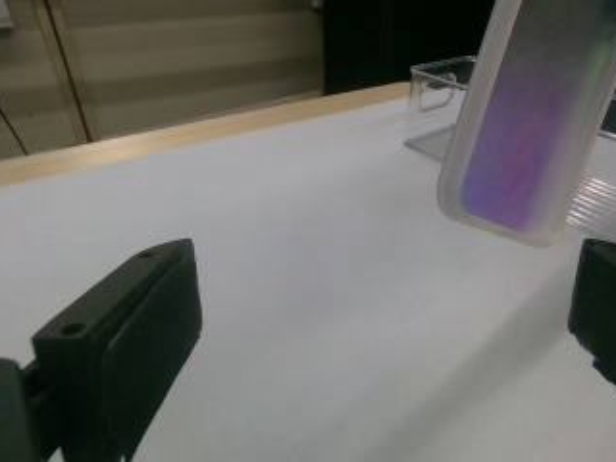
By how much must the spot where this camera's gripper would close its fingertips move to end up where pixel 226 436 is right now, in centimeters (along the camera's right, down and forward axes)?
(-5.2, 7.7, 6.2)

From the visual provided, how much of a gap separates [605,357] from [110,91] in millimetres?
1523

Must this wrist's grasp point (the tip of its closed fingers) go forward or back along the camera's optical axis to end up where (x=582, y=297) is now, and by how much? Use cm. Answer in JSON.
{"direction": "back", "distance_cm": 2.5}

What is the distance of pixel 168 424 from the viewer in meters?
0.179

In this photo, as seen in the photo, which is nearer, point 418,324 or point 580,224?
point 418,324

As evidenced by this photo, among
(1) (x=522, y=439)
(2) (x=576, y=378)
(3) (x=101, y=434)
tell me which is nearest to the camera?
(3) (x=101, y=434)

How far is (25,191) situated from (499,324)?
336mm

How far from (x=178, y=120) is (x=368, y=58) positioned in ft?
2.358

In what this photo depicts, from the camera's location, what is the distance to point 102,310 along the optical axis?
0.066 meters

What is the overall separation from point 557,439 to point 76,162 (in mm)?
431

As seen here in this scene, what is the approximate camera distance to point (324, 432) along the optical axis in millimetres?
175

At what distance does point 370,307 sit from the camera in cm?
23.2

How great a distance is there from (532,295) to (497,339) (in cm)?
4.8

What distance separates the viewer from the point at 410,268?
0.848 feet

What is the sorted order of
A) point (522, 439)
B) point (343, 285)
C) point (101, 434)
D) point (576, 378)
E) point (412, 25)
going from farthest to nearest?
point (412, 25) > point (343, 285) > point (576, 378) > point (522, 439) > point (101, 434)

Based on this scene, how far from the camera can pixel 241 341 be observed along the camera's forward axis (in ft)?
0.698

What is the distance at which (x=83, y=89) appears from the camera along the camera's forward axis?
131.3 centimetres

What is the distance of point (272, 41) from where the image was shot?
5.282 ft

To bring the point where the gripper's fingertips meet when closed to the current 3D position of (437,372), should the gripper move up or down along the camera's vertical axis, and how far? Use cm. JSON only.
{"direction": "down", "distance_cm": 6.1}

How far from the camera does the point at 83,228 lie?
0.286 metres

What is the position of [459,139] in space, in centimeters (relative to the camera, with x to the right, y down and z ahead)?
(5.5, -3.3, 14.9)

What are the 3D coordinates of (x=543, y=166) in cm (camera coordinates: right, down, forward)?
(10.0, -2.7, 16.9)

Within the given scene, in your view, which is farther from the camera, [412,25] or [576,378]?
[412,25]

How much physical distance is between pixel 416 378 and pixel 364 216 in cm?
13.6

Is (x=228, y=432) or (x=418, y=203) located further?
(x=418, y=203)

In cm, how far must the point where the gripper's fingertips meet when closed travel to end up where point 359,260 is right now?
15.3

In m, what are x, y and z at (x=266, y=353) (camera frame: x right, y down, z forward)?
(-0.020, 0.060, 0.207)
